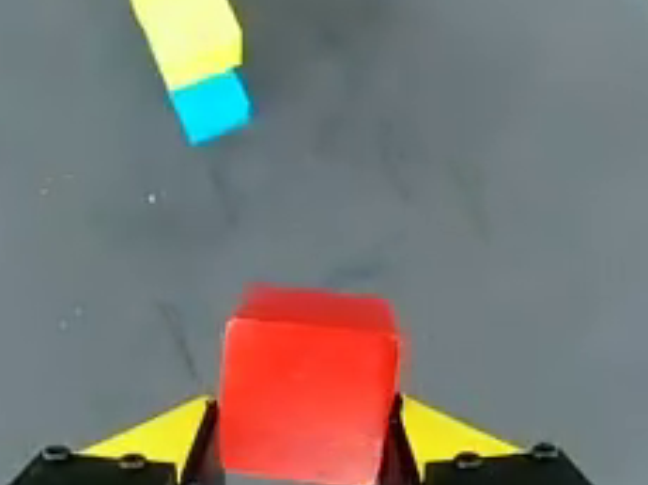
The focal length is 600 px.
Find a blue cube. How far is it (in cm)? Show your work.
Pixel: (212, 108)
Edges: (182, 119), (247, 93)
Span in pixels = sqrt((247 - 182)^2 + (119 - 93)^2) = 70 px
Real span: about 3.1 cm
Depth = focal length * real span / span in pixels = 600 * 3.1 / 70 = 26.6 cm
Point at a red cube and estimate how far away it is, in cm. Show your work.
Pixel: (308, 356)
Edges: (223, 378), (397, 396)
Span in pixels = sqrt((397 - 223)^2 + (396 - 378)^2) = 175 px
Real span: about 2.9 cm
Depth = focal length * real span / span in pixels = 600 * 2.9 / 175 = 9.9 cm
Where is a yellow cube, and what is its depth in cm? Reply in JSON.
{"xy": [187, 23], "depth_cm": 20.2}
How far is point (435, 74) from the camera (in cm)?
30.8
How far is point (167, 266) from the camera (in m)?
0.270
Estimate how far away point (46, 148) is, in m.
0.274
